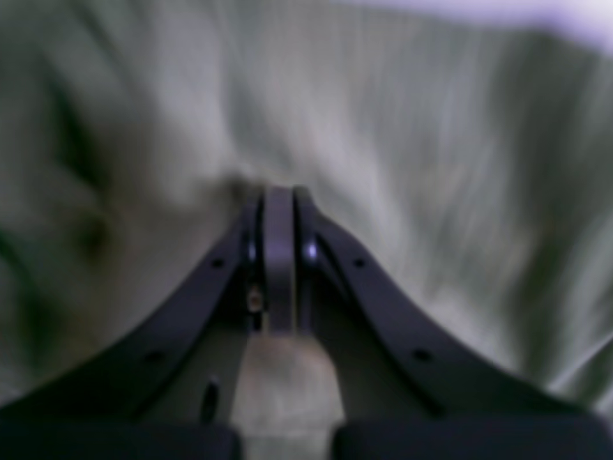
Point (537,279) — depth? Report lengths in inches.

about 6.0 inches

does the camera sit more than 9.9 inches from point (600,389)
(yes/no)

no

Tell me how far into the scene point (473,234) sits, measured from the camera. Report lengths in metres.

about 0.157 metres

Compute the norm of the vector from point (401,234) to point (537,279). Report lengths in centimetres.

about 6.0 centimetres

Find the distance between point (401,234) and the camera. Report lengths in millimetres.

about 157 millimetres

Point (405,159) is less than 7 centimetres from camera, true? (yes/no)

no

